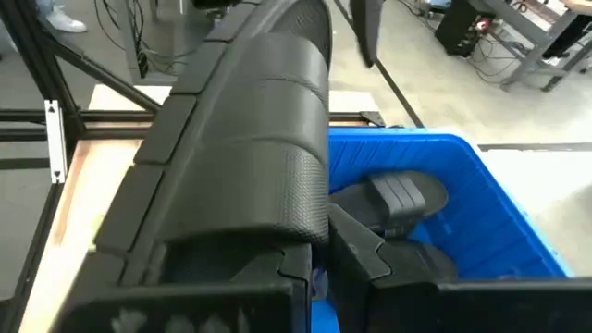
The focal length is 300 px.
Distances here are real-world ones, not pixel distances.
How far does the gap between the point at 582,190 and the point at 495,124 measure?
785mm

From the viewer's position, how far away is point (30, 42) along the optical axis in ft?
1.561

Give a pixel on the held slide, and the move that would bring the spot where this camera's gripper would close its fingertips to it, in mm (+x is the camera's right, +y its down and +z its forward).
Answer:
(250, 158), offset (-24, -21, -19)

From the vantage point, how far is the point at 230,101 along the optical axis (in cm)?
10.5

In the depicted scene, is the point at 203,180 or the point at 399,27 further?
the point at 399,27

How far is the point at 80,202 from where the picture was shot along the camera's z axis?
56.2 cm

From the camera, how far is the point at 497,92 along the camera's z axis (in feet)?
9.937

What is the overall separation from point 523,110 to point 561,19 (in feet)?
2.754

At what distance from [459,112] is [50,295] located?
2943mm

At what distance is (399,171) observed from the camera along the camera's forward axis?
58.9 cm

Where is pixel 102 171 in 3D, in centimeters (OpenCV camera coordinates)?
(-39.2, 1.3, 61.2)

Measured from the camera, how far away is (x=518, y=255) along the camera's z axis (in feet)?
1.520

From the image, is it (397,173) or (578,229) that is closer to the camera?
(397,173)

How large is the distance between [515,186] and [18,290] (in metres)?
2.592

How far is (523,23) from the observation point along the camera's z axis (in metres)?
2.978

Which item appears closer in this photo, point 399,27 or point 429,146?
point 429,146

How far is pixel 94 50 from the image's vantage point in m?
2.063

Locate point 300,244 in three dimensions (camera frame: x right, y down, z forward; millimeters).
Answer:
(1, 19, 74)
